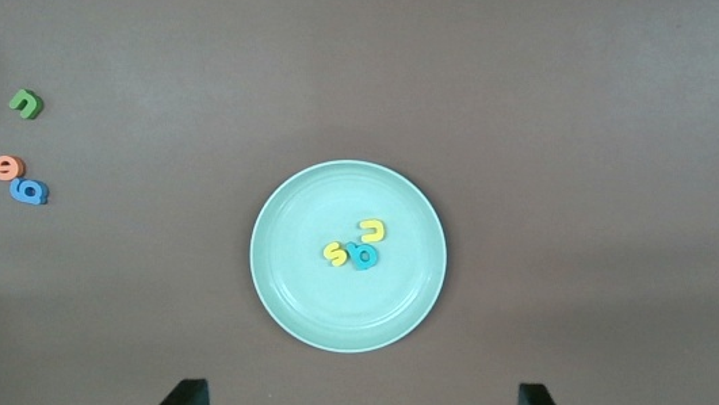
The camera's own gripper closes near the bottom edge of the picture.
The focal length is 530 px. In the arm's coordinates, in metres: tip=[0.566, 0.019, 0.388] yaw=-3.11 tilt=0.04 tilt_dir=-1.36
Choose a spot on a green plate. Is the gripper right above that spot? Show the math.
Green plate: at (291, 297)
Spot straight below the gripper: (391, 233)
Offset right in the image ~ -0.107 m
Offset up in the image ~ -0.067 m
Image right, in the arm's axes = (cos(yaw), sin(yaw)) = (cos(-3.11), sin(-3.11)) = (-1.000, -0.032)
Image up, in the arm's axes = (-sin(yaw), cos(yaw)) = (0.032, -1.000)
Move = offset right * image right + offset up * image up = -0.107 * (-1.000, -0.032) + (-0.067) * (0.032, -1.000) = (0.105, 0.070) m
Target = tip + move = (0.566, 0.019) + (0.105, 0.070) = (0.671, 0.089) m
Length of the move = sqrt(0.105**2 + 0.070**2) = 0.126 m
Lined up (within 0.02 m)? 0.126 >= 0.02, so no
